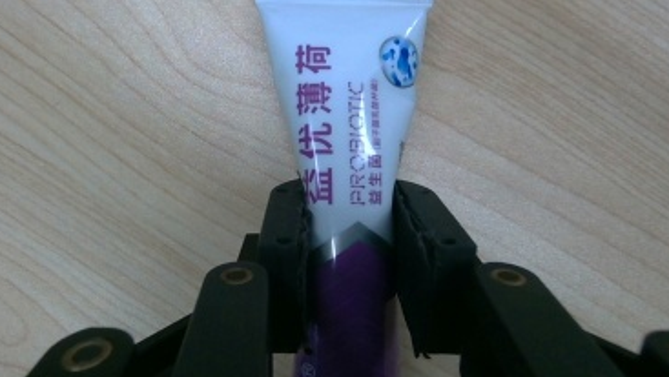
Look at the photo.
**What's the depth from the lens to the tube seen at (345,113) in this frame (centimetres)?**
8.4 centimetres.

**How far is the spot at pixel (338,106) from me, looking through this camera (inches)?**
3.3 inches.

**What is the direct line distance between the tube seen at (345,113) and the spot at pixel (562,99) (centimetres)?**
7.3 centimetres.

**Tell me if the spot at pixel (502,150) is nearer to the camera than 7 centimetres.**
No.

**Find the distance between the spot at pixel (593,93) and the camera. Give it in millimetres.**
118 millimetres.

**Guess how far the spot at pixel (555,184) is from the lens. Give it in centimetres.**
11.7 centimetres.

